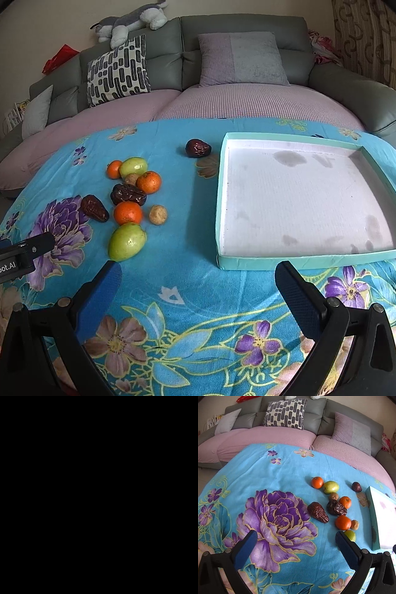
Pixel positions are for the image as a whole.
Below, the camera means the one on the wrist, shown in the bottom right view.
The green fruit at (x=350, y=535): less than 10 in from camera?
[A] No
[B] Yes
[B] Yes
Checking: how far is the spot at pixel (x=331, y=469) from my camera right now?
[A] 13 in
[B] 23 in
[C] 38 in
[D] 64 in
[A] 13 in
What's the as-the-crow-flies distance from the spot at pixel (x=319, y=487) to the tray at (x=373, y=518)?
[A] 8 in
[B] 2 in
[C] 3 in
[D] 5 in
[A] 8 in
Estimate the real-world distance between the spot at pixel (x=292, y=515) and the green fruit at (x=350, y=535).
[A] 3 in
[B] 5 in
[B] 5 in
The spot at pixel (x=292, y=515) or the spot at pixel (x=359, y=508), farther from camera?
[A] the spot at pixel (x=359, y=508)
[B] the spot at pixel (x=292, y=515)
[A] the spot at pixel (x=359, y=508)
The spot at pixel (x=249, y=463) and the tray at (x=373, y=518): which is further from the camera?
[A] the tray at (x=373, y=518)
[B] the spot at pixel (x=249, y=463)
[B] the spot at pixel (x=249, y=463)
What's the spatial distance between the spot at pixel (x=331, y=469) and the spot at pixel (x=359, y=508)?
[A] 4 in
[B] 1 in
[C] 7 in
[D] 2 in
[C] 7 in
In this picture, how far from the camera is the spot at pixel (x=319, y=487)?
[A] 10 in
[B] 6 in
[A] 10 in
